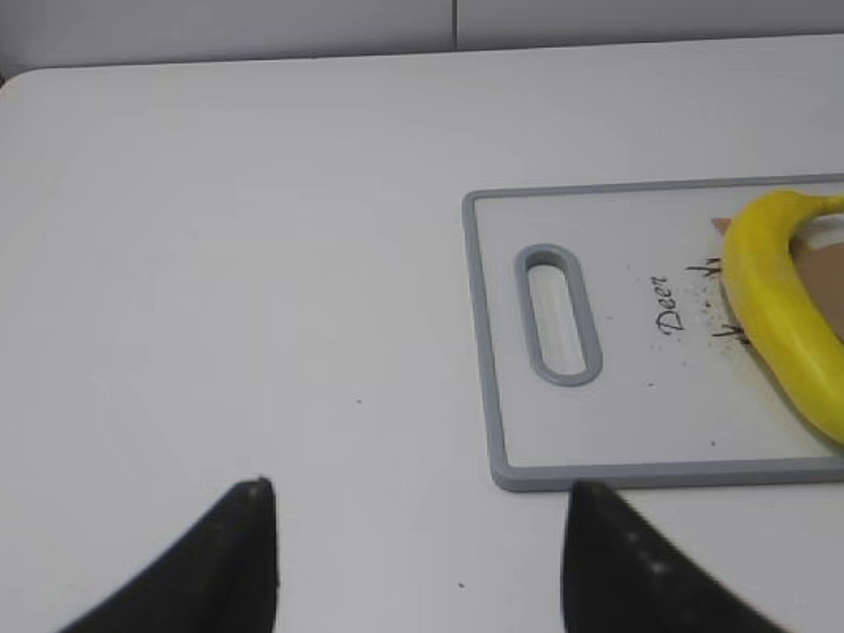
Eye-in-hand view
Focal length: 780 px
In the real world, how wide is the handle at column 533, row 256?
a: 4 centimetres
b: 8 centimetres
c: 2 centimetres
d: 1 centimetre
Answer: a
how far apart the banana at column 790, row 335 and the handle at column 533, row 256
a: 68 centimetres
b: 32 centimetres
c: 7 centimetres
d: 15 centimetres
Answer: d
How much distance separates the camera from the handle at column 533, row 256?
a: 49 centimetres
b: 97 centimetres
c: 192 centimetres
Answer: a
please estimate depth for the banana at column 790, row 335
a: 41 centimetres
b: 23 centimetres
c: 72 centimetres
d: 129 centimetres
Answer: a
